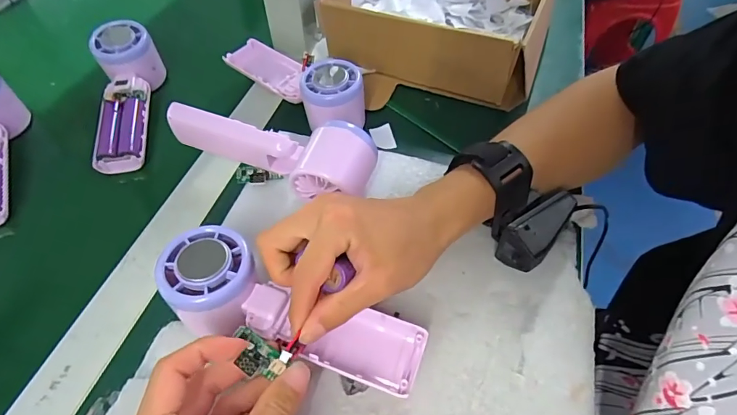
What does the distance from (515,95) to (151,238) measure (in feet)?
1.21

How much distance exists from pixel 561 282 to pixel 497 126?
171 millimetres

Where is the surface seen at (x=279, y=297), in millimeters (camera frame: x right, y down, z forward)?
(-55, 56, 264)

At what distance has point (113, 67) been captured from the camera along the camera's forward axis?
418mm

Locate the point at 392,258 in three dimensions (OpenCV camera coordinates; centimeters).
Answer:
(1.4, 3.0, 25.3)

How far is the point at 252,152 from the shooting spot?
1.099 ft

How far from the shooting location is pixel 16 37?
1.847 feet

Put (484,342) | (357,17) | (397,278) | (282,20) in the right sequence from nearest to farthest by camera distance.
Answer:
(397,278)
(484,342)
(357,17)
(282,20)

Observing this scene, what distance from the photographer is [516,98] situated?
0.44 meters

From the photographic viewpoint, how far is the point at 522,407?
25.7 centimetres

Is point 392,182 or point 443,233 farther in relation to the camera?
point 392,182

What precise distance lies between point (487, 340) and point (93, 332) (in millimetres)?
269

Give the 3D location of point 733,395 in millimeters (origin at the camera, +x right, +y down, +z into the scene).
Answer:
(178, 92, 206)

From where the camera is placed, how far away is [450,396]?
261 millimetres

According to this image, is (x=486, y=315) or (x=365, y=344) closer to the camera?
(x=365, y=344)

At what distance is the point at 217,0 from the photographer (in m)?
0.59

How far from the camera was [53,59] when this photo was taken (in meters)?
0.56

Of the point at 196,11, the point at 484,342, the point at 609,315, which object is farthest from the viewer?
the point at 196,11

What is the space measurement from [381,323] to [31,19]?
63.9 centimetres

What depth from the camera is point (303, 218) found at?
0.26 metres

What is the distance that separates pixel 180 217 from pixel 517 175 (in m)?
0.27

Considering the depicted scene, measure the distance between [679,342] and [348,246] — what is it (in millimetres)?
187
